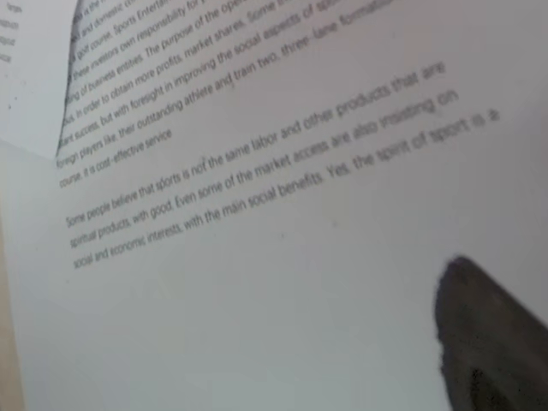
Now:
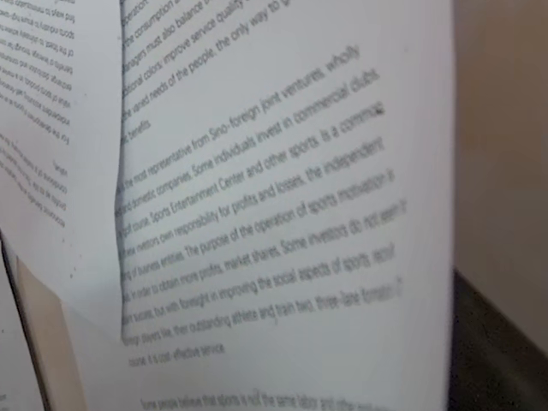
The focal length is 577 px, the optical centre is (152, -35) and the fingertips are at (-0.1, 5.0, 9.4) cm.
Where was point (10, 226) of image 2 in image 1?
out of view
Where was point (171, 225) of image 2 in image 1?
[134, 32]
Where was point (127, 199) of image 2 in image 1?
[88, 23]
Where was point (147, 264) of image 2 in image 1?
[101, 77]
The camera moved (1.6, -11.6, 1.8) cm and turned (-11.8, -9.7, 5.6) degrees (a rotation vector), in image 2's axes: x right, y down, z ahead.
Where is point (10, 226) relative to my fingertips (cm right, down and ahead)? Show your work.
Match in image 1: out of view, so can't triangulate
Depth by eye ≈ 27.3 cm
Right of the camera ≈ -6.7 cm
Down from the camera ≈ 11.6 cm
Offset = (right, down, depth) - fingertips = (-6.7, 11.6, 27.3) - (-0.1, 5.0, 9.4) = (-6.6, 6.6, 17.9) cm
Between the fingers? no
